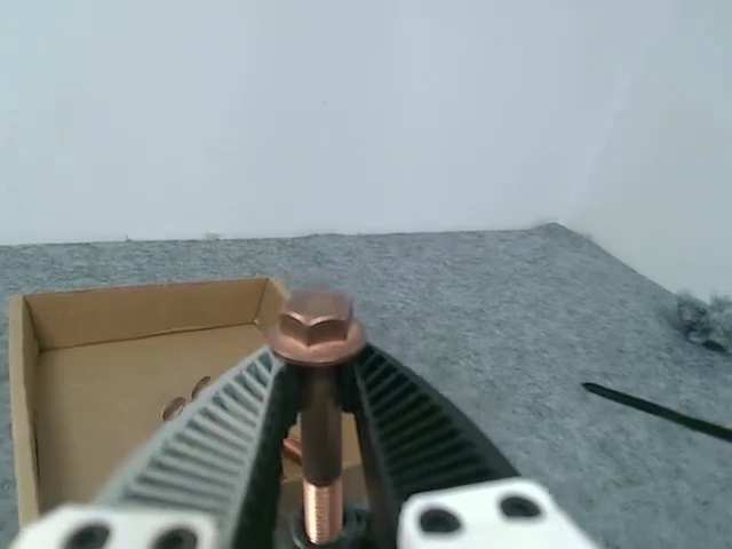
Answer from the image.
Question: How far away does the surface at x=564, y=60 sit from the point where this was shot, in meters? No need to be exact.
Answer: 0.68 meters or so.

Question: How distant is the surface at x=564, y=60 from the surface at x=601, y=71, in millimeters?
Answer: My estimate is 78 millimeters.

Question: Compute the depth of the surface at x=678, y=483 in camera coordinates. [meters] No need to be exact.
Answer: 0.41 meters, roughly.

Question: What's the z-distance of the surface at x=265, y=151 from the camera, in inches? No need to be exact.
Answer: Depth: 22 inches.

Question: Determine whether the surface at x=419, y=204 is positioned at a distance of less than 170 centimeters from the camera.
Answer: Yes.

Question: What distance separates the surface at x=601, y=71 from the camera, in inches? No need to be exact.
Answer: Looks like 28 inches.

